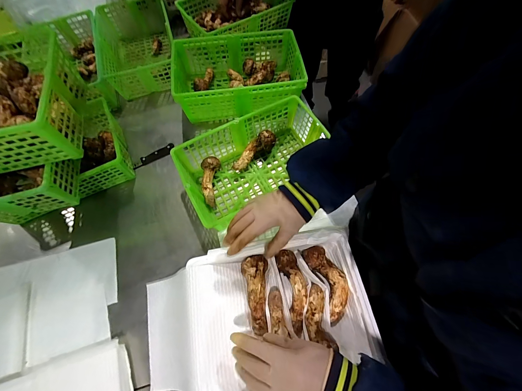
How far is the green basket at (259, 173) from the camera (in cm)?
58.9
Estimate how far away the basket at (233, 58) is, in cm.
67.9
